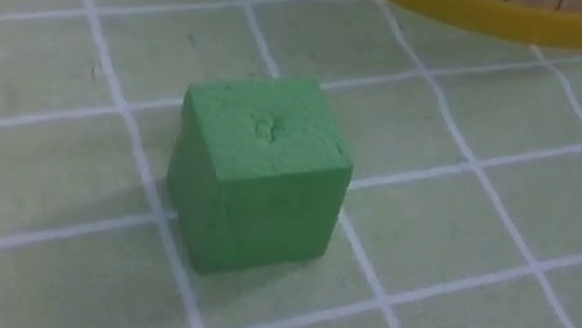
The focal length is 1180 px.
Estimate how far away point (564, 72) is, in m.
0.393
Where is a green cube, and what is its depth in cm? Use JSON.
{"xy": [258, 167], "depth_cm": 27.8}
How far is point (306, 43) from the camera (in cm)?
36.6
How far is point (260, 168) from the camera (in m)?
0.278
